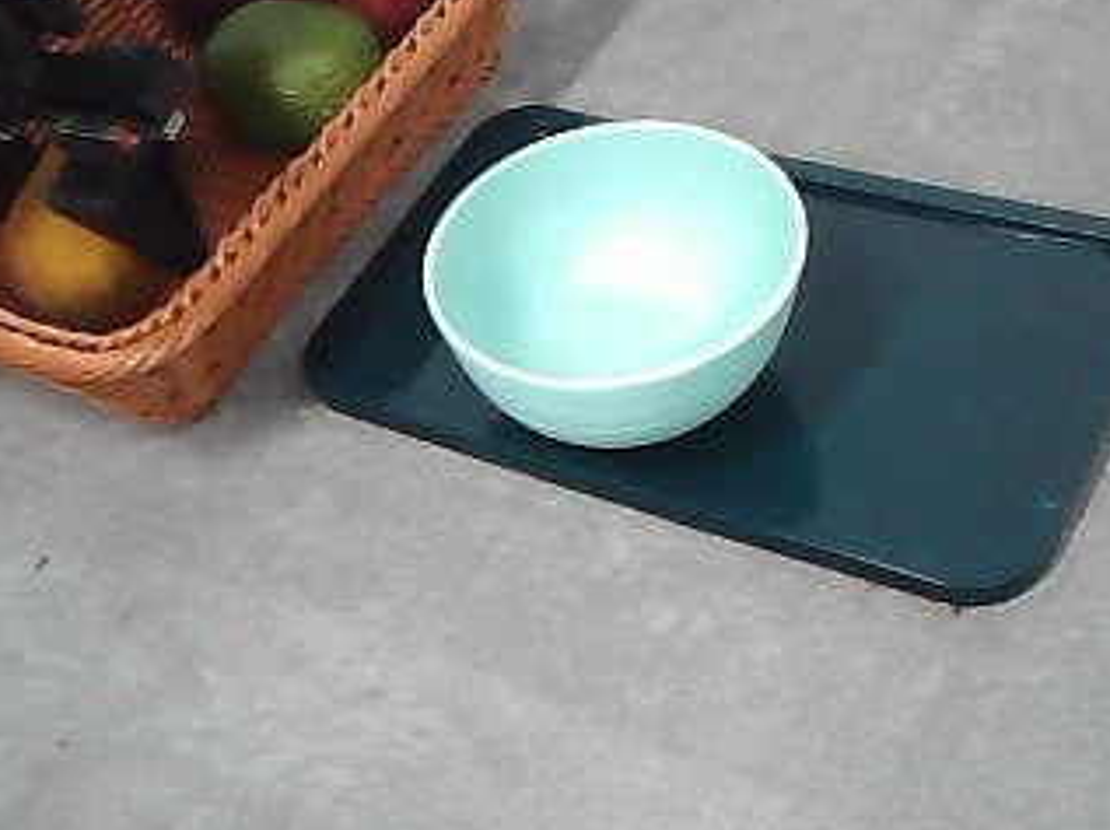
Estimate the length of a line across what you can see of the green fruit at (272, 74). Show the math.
Physical size ≈ 6.1 cm
Edge pixels: (224, 128), (334, 5)
Apparent size = √((334 - 224)² + (128 - 5)²) = 165 px
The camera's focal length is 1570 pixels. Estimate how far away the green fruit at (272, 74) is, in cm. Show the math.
Depth = focal length · physical size / apparent size = 1570 · 6.1 / 165 = 58.0 cm
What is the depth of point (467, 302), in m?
0.514
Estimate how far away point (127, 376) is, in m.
0.503
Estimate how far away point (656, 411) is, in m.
0.483
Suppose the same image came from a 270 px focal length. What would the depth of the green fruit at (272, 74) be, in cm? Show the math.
Depth = focal length · physical size / apparent size = 270 · 6.1 / 165 = 10.0 cm
